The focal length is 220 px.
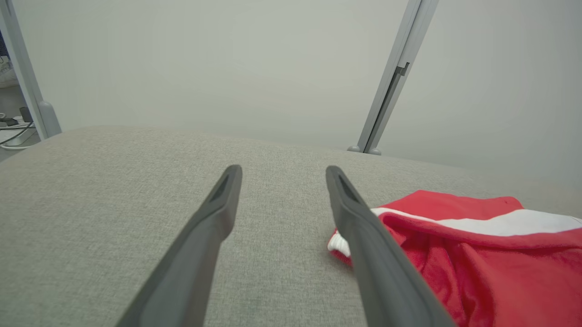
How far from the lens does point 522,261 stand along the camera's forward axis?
17.6 centimetres

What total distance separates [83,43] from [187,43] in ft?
0.944

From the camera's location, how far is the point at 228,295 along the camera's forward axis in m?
0.159

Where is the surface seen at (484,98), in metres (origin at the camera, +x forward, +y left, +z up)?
(0.626, -0.557, 0.165)

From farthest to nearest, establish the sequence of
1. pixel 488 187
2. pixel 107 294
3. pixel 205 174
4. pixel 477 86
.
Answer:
pixel 477 86 > pixel 488 187 > pixel 205 174 > pixel 107 294

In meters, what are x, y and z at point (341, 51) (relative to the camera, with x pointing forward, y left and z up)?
(0.573, -0.130, 0.271)

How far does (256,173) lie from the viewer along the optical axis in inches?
11.51

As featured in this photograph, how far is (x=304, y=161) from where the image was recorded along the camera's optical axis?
0.344 meters

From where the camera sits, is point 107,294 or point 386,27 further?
point 386,27

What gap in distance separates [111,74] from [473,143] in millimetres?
1111

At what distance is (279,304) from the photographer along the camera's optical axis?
0.158m

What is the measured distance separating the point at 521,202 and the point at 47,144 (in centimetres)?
71.8

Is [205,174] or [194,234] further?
[205,174]

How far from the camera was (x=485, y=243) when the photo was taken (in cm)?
17.8

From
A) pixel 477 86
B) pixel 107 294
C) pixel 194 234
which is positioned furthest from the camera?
pixel 477 86

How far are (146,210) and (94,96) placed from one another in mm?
660

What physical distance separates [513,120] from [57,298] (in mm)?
1005

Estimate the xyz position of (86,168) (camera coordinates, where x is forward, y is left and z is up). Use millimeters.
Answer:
(256, 245, -16)

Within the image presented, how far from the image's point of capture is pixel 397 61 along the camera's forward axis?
0.586m

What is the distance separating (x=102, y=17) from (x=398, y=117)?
33.12 inches

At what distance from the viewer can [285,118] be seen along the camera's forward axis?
0.665 meters

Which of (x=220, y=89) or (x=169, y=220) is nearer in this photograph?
(x=169, y=220)

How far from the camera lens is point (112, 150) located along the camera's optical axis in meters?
0.299
